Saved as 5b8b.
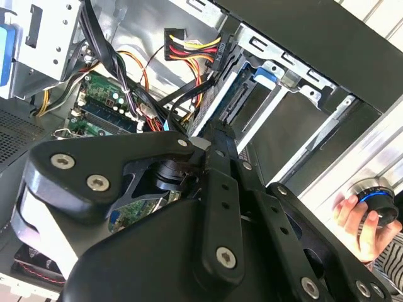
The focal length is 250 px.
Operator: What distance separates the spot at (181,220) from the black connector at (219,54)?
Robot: That's roughly 0.113 metres.
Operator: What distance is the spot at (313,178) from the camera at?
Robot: Somewhere near 0.209 metres.
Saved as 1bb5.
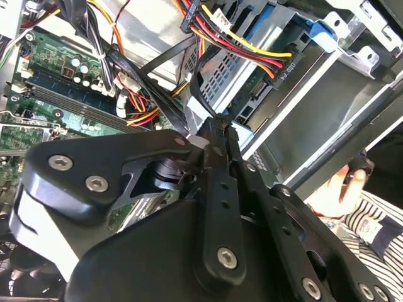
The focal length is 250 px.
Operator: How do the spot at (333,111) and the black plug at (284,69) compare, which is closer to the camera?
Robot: The black plug at (284,69) sits closer.
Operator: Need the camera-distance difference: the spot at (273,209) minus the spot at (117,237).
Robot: Around 0.029 metres, I think.
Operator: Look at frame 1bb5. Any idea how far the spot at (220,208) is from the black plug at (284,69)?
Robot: approx 0.102 metres
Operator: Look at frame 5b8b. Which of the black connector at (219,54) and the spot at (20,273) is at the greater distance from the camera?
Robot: Looks like the spot at (20,273).
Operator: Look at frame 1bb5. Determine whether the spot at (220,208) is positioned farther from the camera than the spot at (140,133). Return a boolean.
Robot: false
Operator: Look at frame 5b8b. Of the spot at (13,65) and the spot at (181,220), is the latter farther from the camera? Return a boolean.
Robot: false
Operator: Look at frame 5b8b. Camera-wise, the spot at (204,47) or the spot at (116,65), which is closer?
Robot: That's the spot at (204,47).
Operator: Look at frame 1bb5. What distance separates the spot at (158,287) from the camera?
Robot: The camera is 0.055 metres from the spot at (158,287).
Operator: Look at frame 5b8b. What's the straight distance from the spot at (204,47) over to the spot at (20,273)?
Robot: 0.362 metres or so.
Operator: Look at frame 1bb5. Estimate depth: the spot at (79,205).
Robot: 0.065 metres from the camera.
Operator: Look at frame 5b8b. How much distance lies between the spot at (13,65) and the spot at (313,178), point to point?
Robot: I get 0.254 metres.
